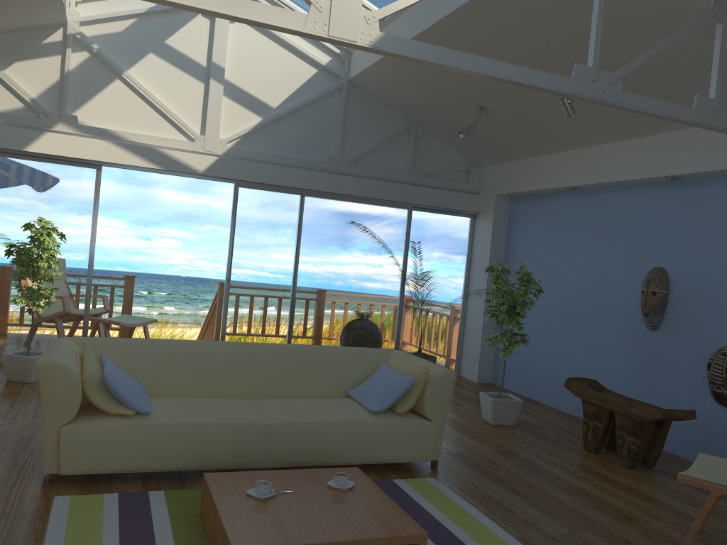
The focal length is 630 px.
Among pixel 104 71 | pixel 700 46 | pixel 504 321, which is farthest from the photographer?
pixel 104 71

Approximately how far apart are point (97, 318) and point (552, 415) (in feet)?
15.5

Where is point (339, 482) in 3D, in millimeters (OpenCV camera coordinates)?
(-113, 1000, 3002)

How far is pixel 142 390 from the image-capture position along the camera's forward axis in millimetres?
3560

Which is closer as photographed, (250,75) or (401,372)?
(401,372)

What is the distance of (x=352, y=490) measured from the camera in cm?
297

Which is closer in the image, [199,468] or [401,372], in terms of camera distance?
[199,468]

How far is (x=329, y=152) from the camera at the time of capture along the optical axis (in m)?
6.92

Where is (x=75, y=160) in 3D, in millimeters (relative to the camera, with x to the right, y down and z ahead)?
(-2716, -1062, 5940)

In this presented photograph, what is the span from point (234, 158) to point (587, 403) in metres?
4.13

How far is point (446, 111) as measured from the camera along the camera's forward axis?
654cm

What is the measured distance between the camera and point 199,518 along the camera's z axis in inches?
117

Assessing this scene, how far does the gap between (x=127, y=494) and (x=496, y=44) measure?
13.4 feet

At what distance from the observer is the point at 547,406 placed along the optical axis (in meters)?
6.34

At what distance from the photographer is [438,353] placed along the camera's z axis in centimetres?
759

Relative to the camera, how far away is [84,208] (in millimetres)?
6067

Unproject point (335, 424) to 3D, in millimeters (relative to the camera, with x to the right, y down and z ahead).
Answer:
(-166, 901, 3725)

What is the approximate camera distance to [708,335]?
479 centimetres

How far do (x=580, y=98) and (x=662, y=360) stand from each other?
2.87 m

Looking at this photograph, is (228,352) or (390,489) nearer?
(390,489)

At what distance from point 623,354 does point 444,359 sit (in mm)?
2474

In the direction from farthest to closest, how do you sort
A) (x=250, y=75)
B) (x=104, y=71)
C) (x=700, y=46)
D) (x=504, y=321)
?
(x=250, y=75) > (x=104, y=71) > (x=504, y=321) > (x=700, y=46)

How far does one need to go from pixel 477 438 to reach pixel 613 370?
1.60 m
